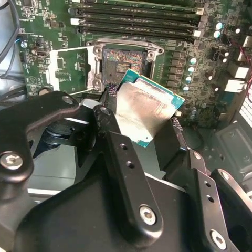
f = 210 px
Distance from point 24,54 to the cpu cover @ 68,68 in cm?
6.1 cm
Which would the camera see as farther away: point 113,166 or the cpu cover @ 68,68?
The cpu cover @ 68,68
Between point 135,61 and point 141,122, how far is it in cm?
15.6 cm
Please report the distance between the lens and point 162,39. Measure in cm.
26.7 cm
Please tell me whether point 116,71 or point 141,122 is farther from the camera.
Point 116,71
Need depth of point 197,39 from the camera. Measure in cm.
26.6 cm
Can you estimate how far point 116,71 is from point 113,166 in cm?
23.2 cm
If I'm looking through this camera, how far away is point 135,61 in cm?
28.1 cm
